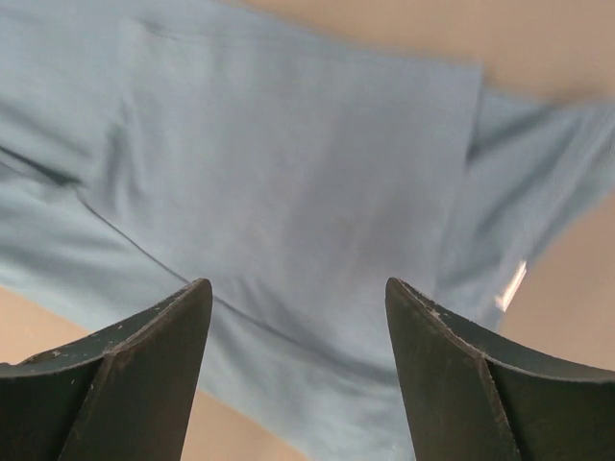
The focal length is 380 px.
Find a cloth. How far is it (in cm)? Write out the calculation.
Location: (186, 139)
Endpoints: (230, 404), (319, 36)
Size in the image = √((319 - 230)² + (404 - 36)²) = 379 px
Physical size ≈ 22.7 cm
Distance from the camera = focal length · physical size / size in the image = 380 · 22.7 / 379 = 22.8 cm
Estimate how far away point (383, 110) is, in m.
0.21
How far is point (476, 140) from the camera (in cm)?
20.2
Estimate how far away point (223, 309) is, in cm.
23.0
